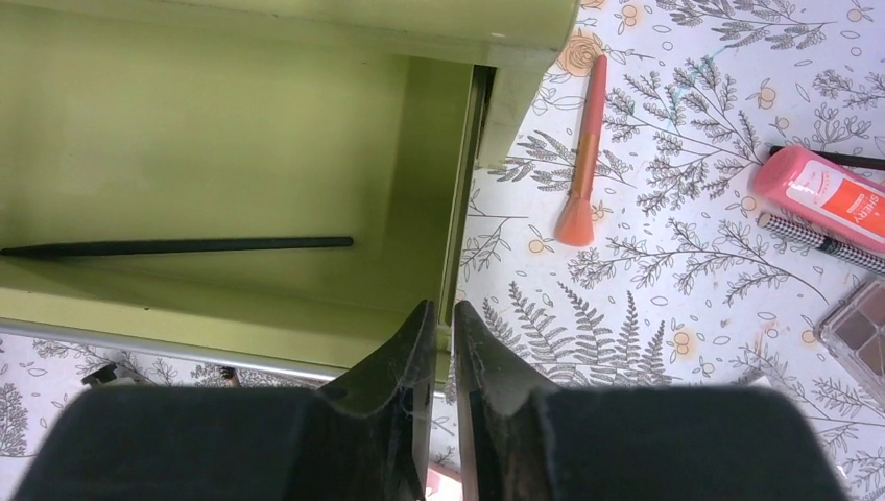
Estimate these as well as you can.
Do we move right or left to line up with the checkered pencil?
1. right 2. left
1.
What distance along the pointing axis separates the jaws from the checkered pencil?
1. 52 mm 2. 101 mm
2.
